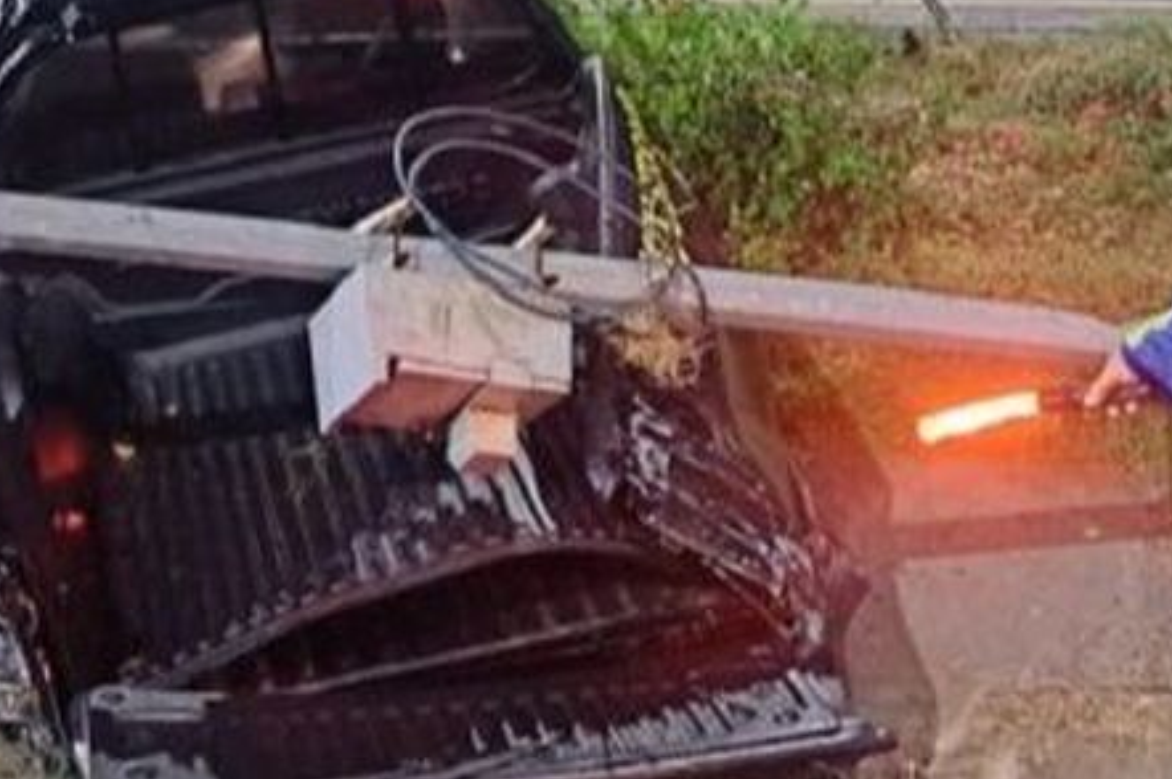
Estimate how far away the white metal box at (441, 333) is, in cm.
223.0
